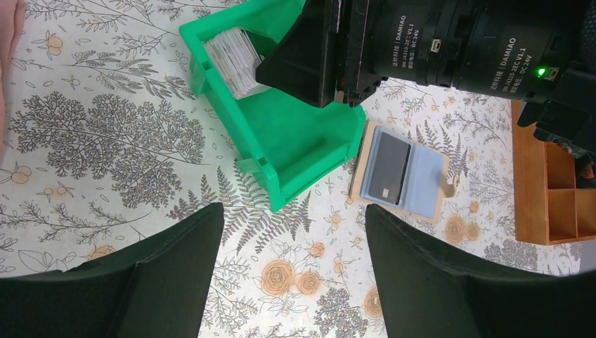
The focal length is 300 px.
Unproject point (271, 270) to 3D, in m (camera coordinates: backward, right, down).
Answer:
(-0.336, -0.031, 0.109)

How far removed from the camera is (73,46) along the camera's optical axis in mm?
267

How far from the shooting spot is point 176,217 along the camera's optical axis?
298 mm

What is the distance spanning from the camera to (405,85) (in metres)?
0.428

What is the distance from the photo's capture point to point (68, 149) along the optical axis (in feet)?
0.863

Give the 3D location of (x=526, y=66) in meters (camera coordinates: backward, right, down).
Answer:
(-0.153, 0.116, -0.054)

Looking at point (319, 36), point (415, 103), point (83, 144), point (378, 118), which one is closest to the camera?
point (319, 36)

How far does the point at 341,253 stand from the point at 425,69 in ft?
0.835

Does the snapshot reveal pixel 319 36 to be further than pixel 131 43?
No

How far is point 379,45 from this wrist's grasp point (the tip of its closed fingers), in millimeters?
117

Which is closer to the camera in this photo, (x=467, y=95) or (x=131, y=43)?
(x=131, y=43)

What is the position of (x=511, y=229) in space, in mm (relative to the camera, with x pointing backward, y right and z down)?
(-515, 365, 99)

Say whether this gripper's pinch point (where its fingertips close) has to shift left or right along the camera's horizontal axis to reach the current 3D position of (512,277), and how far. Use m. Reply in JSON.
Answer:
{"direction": "right", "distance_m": 0.047}

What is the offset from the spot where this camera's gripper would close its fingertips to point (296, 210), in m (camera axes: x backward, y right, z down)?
(-0.202, -0.001, 0.026)

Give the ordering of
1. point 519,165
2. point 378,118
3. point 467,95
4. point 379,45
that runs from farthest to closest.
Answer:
point 519,165, point 467,95, point 378,118, point 379,45

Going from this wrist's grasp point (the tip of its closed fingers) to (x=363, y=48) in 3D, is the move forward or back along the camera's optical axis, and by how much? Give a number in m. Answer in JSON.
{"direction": "forward", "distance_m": 0.036}

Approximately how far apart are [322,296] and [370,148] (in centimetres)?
19.1

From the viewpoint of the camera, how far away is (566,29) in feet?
0.468

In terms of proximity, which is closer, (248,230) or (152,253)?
(152,253)

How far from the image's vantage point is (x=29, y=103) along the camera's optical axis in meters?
0.253

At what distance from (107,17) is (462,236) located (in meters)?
0.529

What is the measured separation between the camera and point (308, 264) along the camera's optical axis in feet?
1.164

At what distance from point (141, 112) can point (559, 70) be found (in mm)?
313

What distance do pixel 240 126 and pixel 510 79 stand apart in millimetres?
185

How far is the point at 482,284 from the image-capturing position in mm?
57

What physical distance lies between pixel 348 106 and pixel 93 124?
0.794 feet

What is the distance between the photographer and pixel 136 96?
11.29 inches
